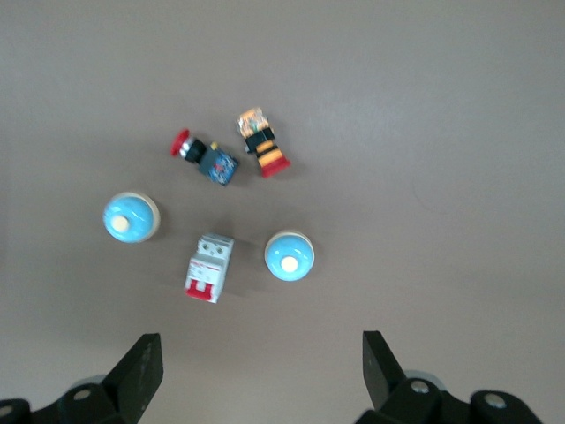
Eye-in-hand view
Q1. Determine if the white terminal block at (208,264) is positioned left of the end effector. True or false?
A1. True

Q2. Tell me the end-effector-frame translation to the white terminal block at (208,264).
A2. Left: 2.9 inches, down: 1.0 inches, forward: 9.0 inches

